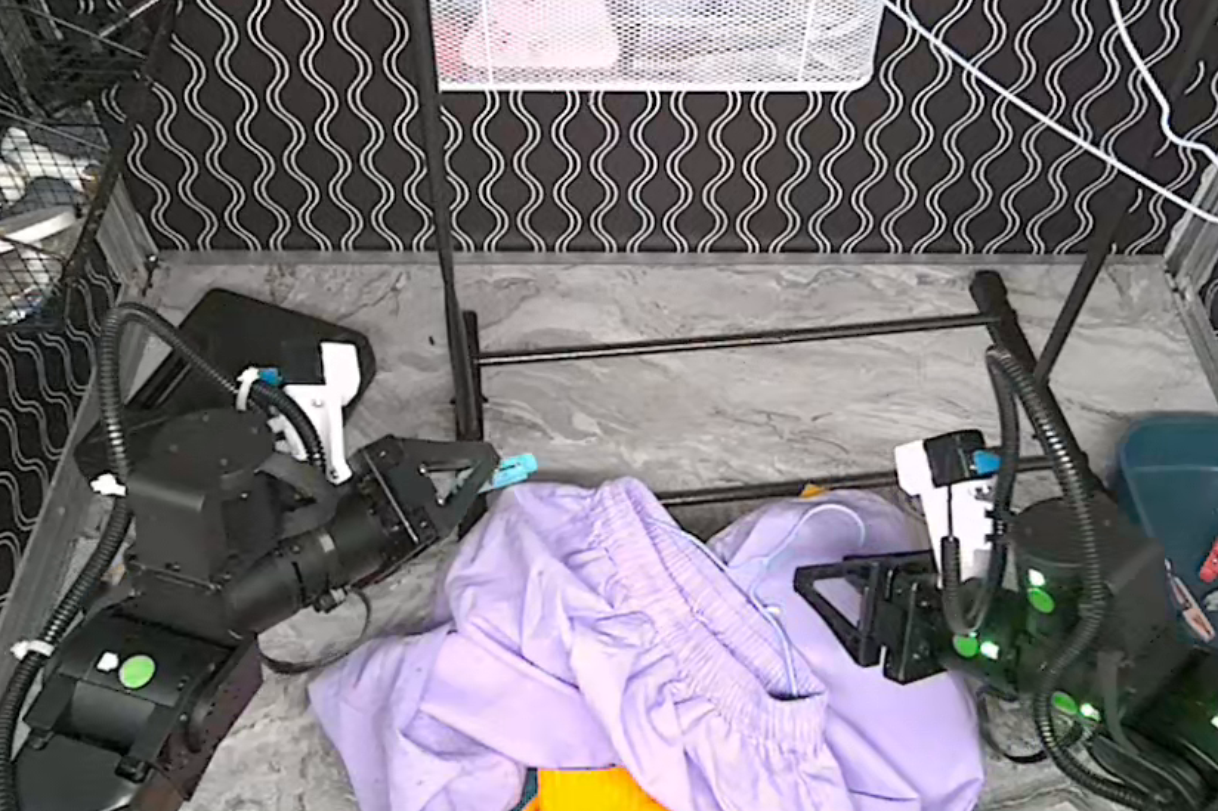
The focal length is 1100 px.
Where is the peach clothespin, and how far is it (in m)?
(1193, 615), 0.943 m
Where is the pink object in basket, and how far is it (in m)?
(549, 11), 0.882 m
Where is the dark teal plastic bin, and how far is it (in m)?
(1189, 482), 1.054 m
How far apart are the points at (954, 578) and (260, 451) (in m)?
0.407
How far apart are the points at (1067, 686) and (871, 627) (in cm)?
11.2
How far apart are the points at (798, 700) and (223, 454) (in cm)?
44.0
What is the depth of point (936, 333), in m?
1.164
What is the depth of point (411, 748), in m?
0.758
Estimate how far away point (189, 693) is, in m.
0.498
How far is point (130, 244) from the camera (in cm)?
122.2
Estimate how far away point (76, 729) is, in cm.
48.9
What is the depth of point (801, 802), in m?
0.732
